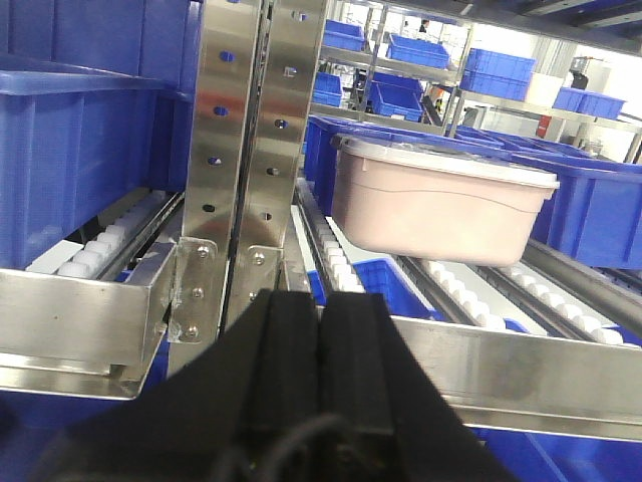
point (x=91, y=135) camera distance ... 52.0cm
viewer distance to point (x=280, y=144) ... 46.8cm
point (x=610, y=357) camera range ... 46.0cm
distance camera to point (x=267, y=306) ... 10.4cm
point (x=622, y=196) z distance from camera ... 81.8cm
farther target (point (x=134, y=448), point (x=584, y=297)) ... point (x=584, y=297)
est. distance point (x=584, y=297) to point (x=280, y=144) ... 55.9cm
